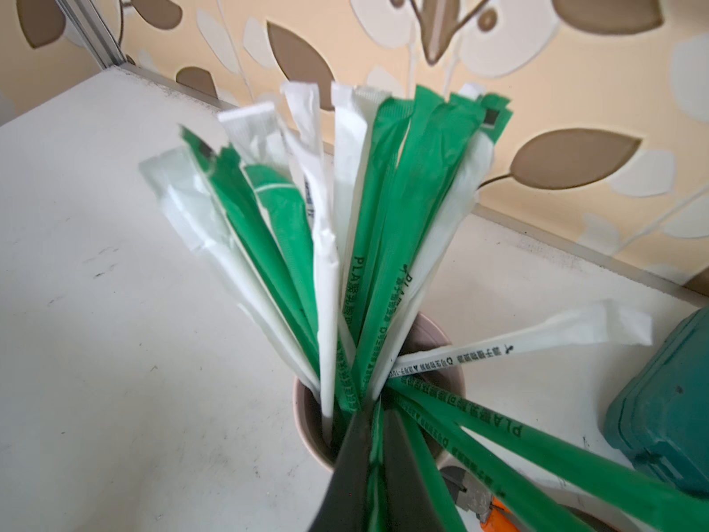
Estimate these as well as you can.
Comparing pixel [301, 446] with pixel [618, 213], the nearer to the camera is pixel [301, 446].
Pixel [212, 486] lies at roughly 241 millimeters from the camera.
Of pixel [532, 187] and pixel [496, 18], nearest the camera position is pixel [496, 18].
Pixel [510, 84] is at a depth of 276 millimeters.
Along the camera's viewing axis, pixel [515, 170] is 332 millimeters out.
In the real scene, pixel [532, 187] and pixel [515, 170] are separated by 29 millimeters, point to point.
